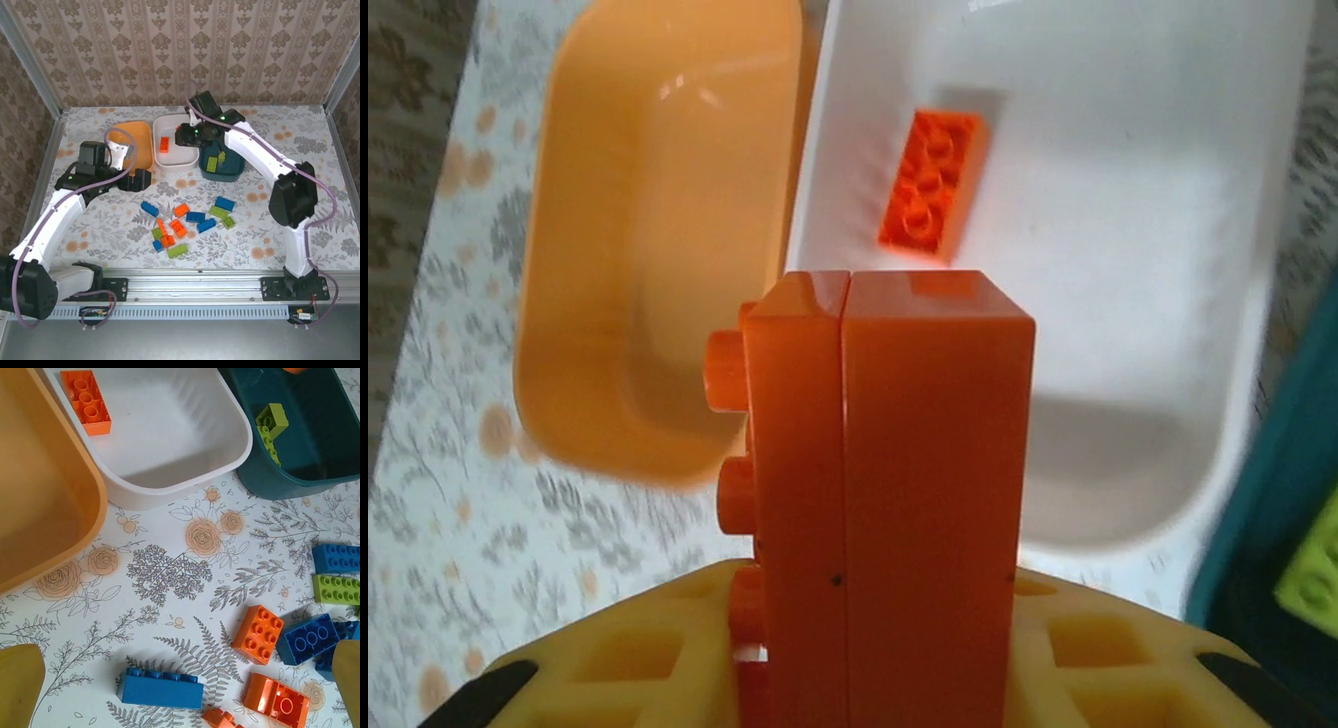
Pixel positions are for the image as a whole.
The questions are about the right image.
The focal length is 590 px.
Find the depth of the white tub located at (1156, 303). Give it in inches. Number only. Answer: 9.2
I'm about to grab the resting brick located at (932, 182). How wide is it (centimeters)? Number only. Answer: 3.6
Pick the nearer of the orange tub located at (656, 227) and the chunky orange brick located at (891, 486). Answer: chunky orange brick
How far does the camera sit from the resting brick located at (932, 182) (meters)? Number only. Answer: 0.261
